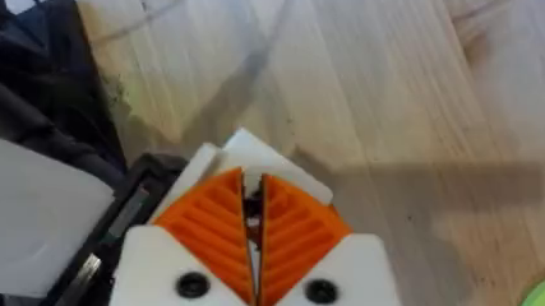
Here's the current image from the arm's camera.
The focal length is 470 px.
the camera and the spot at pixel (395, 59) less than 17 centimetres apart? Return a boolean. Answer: false
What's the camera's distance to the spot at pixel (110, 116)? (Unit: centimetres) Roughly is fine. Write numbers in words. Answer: forty-one centimetres
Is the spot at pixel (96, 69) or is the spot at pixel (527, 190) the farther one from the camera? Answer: the spot at pixel (96, 69)
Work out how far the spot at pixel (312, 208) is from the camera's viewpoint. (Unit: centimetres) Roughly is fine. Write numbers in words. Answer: seventeen centimetres
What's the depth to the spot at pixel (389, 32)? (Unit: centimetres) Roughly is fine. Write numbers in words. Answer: thirty-seven centimetres
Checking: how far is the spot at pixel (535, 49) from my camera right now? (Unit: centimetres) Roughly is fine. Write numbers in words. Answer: thirty-five centimetres
